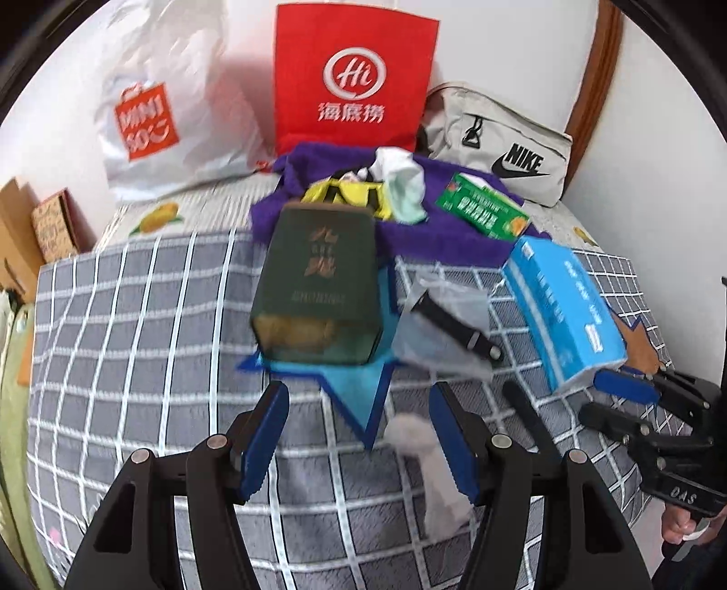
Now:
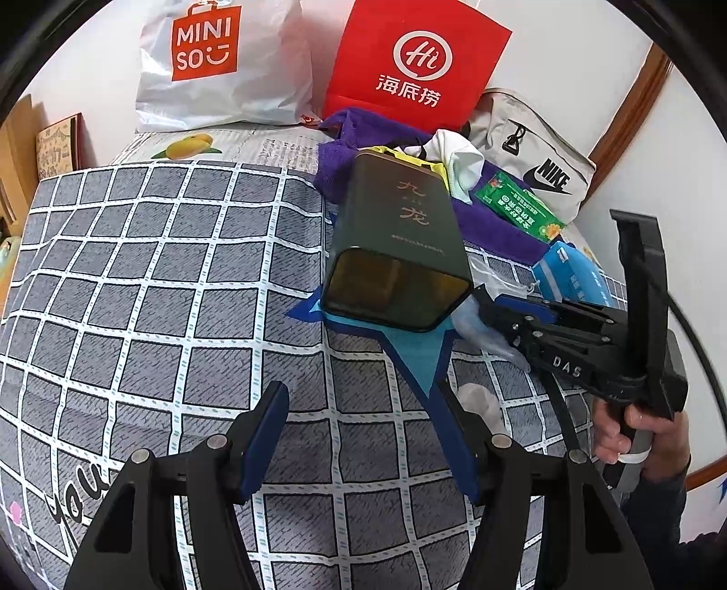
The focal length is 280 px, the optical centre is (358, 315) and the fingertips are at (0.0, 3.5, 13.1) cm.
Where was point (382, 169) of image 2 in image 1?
[297, 223]
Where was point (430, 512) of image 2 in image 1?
[369, 532]
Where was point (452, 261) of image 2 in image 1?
[352, 306]
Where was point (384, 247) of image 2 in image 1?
[284, 308]
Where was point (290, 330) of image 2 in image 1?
[239, 381]
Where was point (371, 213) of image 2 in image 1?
[277, 278]
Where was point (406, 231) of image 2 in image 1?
[309, 285]
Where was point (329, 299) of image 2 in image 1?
[267, 352]
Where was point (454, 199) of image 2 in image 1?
[390, 223]
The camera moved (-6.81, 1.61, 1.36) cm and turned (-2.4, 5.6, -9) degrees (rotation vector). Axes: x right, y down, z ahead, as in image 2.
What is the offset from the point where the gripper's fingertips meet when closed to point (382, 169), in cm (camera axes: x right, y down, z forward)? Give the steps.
In image 1: (297, 223)
Lens distortion: large, but it has little effect on this depth
With the camera's turn undone = (297, 223) rotated by (2.4, -5.6, 9) degrees = (283, 196)
Shift in x = 283 − 382 = -99 px
Pixels from centre = 283 − 358 = -75 px
Depth = (focal length × move right − pixels from centre × move ahead) / shift = (280 × (-6.81) − (-75) × 1.36) / (-99) = (-1906.8 − (-102)) / (-99) = -1804.8 / (-99) = 18.2 cm
Right of the camera ≈ 1.7 cm
Down from the camera ≈ -10.5 cm
Offset = (right, down, depth) − fingertips = (1.7, -10.5, 18.2) − (0.0, 3.5, 13.1) = (1.7, -14.0, 5.1) cm
Between the fingers? no
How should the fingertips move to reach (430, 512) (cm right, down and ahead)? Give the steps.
In image 1: (369, 532)
Lens distortion: too large to triangulate
Estimated depth ≈ 12.6 cm
Right of the camera ≈ 4.0 cm
Down from the camera ≈ 11.2 cm
Offset = (right, down, depth) − fingertips = (4.0, 11.2, 12.6) − (0.0, 3.5, 13.1) = (4.0, 7.7, -0.5) cm
Between the fingers? no
